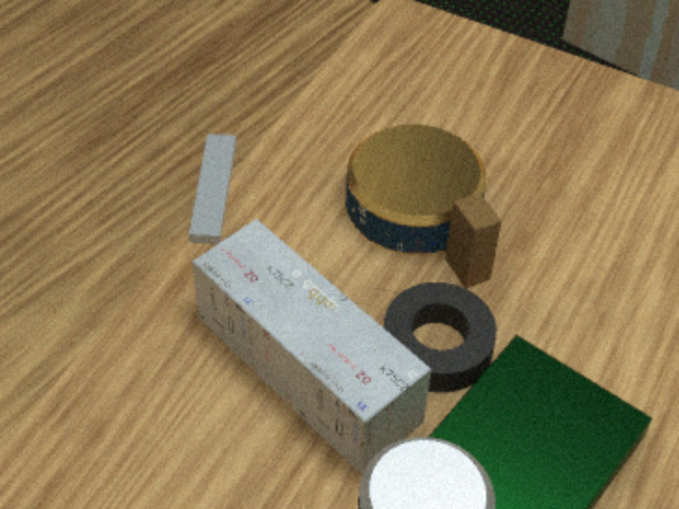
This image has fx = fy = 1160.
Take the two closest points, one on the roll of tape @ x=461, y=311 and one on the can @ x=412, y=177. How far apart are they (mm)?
33
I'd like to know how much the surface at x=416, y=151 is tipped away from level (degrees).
0
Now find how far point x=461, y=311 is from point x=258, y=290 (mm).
118
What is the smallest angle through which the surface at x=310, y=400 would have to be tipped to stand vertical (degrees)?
0
